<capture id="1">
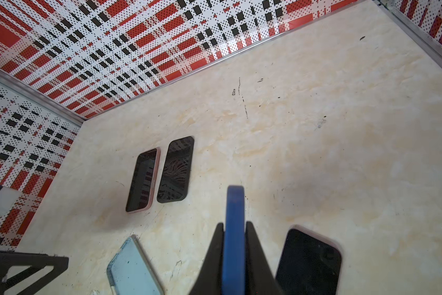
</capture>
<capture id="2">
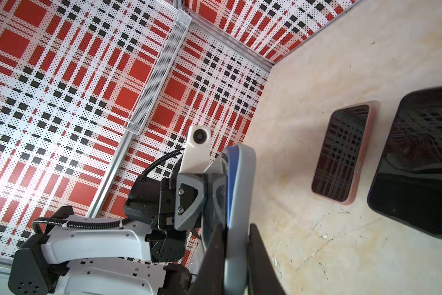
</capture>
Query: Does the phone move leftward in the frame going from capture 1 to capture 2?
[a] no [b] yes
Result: [a]
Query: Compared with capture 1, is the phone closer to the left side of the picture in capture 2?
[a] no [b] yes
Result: [a]
